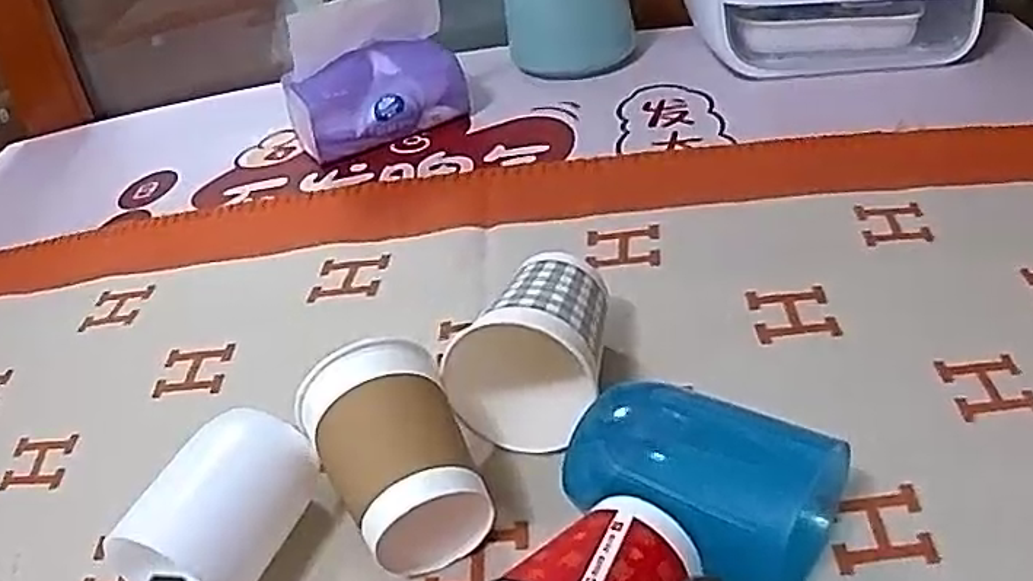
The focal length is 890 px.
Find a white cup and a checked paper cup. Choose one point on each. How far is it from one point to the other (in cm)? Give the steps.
White cup: at (222, 516), depth: about 36.5 cm
Checked paper cup: at (535, 348), depth: about 39.7 cm
Offset across the image: about 15.2 cm
Depth offset = 39.7 - 36.5 = 3.2 cm
Distance = sqrt(offset across the image^2 + depth offset^2) = sqrt(15.2^2 + 3.2^2) = 15.5 cm
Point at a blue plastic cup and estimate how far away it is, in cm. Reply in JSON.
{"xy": [702, 472], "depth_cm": 32.4}
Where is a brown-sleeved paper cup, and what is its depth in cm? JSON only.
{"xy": [397, 457], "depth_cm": 35.6}
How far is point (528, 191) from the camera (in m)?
0.608
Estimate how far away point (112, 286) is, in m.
0.629
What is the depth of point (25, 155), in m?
0.916
